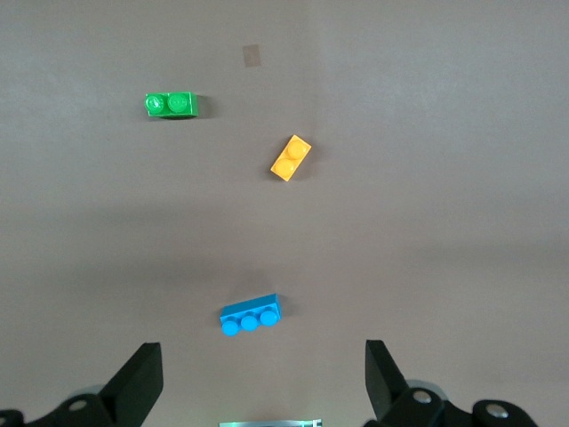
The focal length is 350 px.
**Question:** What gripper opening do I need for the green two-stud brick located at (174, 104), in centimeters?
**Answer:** Approximately 3.2 centimeters.

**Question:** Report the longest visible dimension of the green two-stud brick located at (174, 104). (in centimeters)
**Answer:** I make the green two-stud brick located at (174, 104) about 7.0 centimeters.

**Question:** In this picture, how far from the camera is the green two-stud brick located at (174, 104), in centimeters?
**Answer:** The depth is 47.2 centimeters.

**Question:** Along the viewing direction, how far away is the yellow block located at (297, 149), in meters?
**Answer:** I'd estimate 0.489 meters.

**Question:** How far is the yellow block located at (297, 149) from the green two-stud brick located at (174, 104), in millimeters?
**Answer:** My estimate is 180 millimeters.

